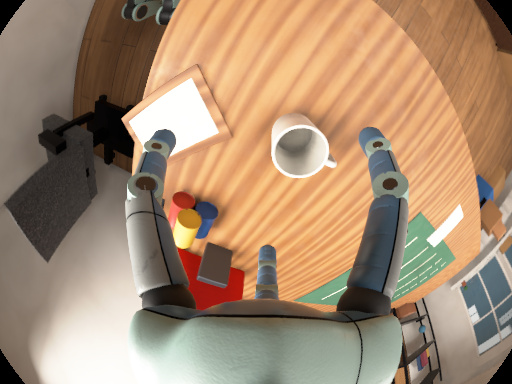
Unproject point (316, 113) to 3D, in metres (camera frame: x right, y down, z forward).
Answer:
(0.113, -0.146, 0.303)

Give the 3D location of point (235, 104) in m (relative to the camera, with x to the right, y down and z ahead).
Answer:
(-0.037, -0.160, 0.303)

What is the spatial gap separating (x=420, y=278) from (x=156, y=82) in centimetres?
168.6

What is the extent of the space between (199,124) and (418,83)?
1.564 feet

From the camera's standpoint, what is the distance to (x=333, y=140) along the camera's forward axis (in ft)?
1.090

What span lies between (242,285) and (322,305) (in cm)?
69.0

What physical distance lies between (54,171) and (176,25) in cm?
74.2

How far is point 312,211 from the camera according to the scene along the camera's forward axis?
1.473ft

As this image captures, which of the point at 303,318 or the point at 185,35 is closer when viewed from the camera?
the point at 303,318

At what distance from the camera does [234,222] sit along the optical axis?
0.487 m

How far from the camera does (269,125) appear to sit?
1.066ft

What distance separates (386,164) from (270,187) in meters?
0.342

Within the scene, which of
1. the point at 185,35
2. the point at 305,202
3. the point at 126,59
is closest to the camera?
the point at 185,35

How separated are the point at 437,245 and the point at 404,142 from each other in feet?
2.425

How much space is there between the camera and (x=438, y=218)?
45.2cm

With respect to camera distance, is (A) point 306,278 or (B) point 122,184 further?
(B) point 122,184

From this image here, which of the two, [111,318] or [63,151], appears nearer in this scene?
[63,151]

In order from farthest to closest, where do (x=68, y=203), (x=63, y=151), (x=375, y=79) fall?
(x=68, y=203), (x=63, y=151), (x=375, y=79)

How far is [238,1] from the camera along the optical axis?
0.596 ft

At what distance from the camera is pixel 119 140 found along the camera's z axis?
39.29 inches

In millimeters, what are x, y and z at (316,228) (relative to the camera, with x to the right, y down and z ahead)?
(172, 104, 487)

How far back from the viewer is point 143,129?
324mm

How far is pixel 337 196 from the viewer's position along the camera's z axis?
41.6 centimetres
